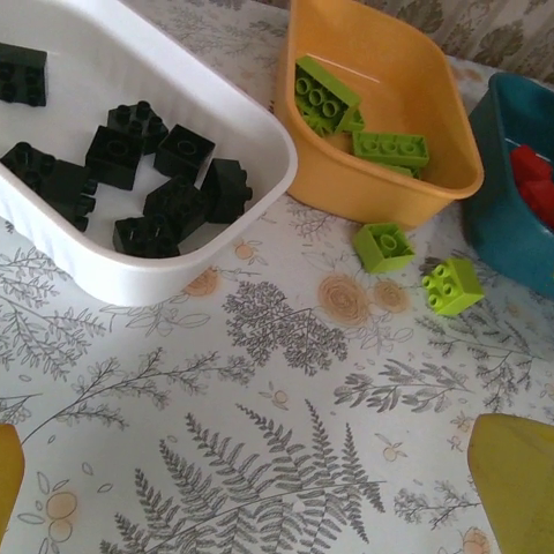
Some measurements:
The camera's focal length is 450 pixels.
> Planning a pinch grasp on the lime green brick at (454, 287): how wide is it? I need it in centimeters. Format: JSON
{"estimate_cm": 3.6}
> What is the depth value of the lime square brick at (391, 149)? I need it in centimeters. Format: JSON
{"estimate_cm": 39.7}
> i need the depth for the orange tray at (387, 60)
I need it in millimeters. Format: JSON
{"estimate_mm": 468}
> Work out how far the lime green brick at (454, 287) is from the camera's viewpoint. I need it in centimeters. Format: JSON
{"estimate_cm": 31.6}
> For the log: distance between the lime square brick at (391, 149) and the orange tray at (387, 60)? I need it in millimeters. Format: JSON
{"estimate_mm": 135}
